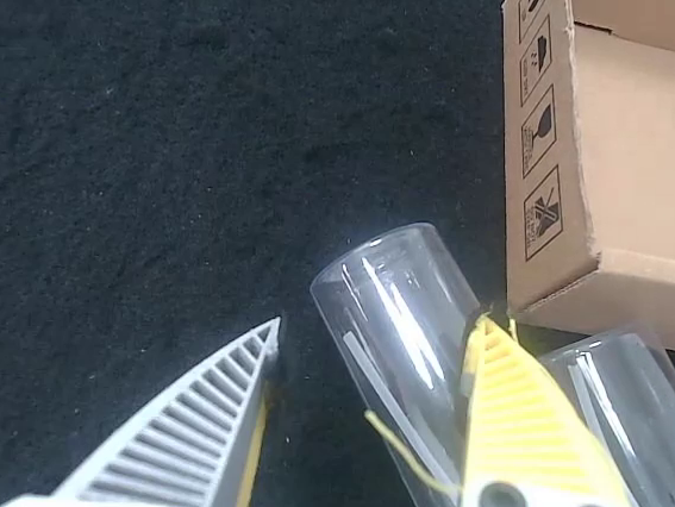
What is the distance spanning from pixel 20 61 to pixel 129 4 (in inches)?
1.95

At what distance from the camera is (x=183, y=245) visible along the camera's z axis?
187 millimetres

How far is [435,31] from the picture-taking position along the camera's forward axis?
24.5 centimetres

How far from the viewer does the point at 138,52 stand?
216 mm

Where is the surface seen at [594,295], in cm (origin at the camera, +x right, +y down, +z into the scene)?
(7.4, 1.2, 15.6)

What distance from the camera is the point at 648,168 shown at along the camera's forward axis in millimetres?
230

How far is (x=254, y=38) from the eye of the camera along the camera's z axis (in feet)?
0.749

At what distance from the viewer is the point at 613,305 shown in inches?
6.37

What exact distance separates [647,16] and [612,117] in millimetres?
49

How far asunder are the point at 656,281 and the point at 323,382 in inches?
3.93

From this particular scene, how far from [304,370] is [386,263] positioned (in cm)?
5.1

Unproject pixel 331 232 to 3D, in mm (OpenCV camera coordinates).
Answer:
(-2, -8, 197)

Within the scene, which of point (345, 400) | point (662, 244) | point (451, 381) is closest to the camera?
point (451, 381)

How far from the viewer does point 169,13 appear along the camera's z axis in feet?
0.744

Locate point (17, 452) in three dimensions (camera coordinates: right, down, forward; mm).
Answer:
(-90, 56, 152)

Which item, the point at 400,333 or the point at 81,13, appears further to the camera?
the point at 81,13

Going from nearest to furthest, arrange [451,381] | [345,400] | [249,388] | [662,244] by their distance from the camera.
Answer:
1. [249,388]
2. [451,381]
3. [345,400]
4. [662,244]

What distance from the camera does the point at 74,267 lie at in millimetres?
178

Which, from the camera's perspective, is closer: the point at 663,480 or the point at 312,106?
the point at 663,480

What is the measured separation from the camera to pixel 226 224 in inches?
7.59

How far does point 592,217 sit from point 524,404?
0.068 m

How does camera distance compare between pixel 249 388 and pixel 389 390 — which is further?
pixel 389 390

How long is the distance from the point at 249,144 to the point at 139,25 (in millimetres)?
71
